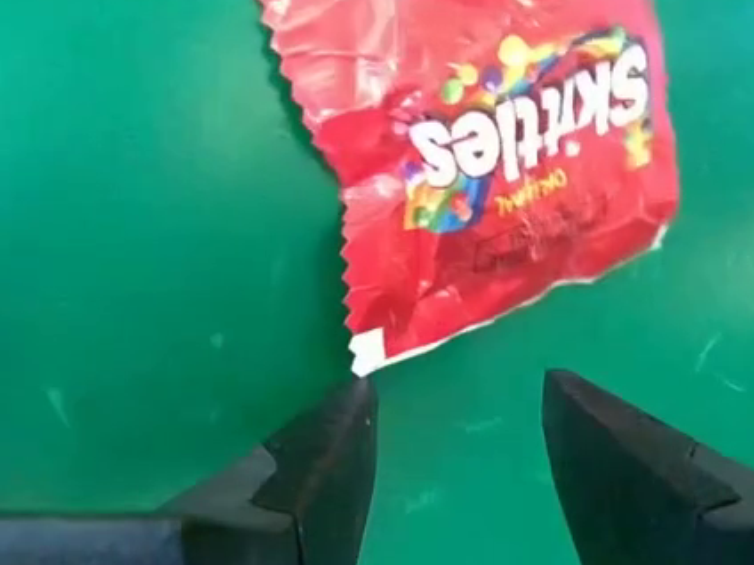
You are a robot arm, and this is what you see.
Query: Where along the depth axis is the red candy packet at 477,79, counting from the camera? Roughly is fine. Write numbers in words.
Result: Four inches
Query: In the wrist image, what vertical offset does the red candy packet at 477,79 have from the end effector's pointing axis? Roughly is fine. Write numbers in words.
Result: Two inches up
